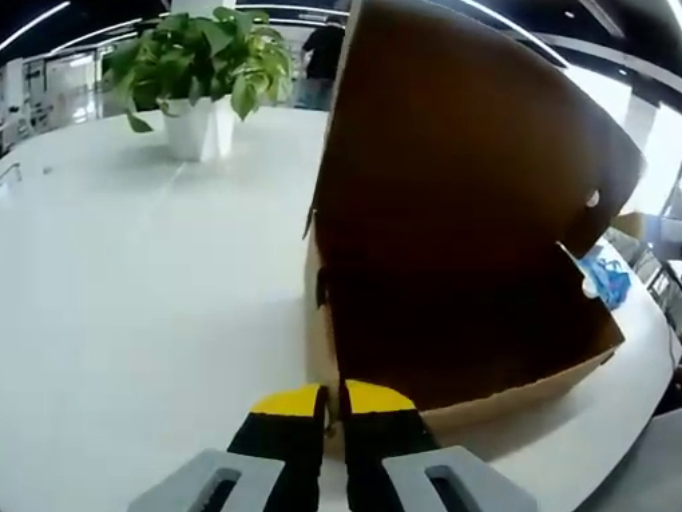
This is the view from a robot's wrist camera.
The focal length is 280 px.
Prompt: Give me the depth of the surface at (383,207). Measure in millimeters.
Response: Looking through the camera, the surface at (383,207) is about 210 millimeters away.

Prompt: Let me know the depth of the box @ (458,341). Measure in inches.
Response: Relative to the camera, the box @ (458,341) sits at a depth of 8.8 inches.

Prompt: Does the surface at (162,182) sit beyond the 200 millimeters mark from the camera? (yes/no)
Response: Yes

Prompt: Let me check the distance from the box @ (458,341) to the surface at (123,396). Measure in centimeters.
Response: The actual distance between the box @ (458,341) and the surface at (123,396) is close to 27.9 centimeters.

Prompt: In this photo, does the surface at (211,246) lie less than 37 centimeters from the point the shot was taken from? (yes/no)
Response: Yes

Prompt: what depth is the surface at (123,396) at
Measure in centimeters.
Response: Along the camera's viewing axis, the surface at (123,396) is 14.7 centimeters out.

